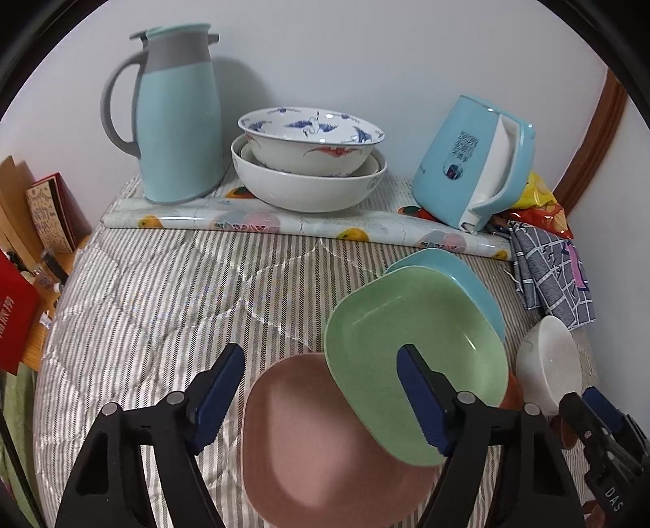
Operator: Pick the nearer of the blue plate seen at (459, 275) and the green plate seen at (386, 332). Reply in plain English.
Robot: Of the blue plate seen at (459, 275) and the green plate seen at (386, 332), the lower depth value goes to the green plate.
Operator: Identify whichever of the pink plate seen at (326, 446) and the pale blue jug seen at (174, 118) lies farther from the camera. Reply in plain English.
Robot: Between the pink plate seen at (326, 446) and the pale blue jug seen at (174, 118), the more distant from the lens is the pale blue jug.
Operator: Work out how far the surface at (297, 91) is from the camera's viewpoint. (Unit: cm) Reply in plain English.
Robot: Relative to the camera, the surface at (297, 91) sits at a depth of 30 centimetres.
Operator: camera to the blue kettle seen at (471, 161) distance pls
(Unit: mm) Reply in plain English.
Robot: From where the picture was taken, the blue kettle seen at (471, 161) is about 263 millimetres away.
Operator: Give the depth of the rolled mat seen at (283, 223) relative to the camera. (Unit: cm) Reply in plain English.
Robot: The distance from the camera to the rolled mat seen at (283, 223) is 27 centimetres.
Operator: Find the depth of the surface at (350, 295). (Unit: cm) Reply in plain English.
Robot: The distance between the lens and the surface at (350, 295) is 18 centimetres.
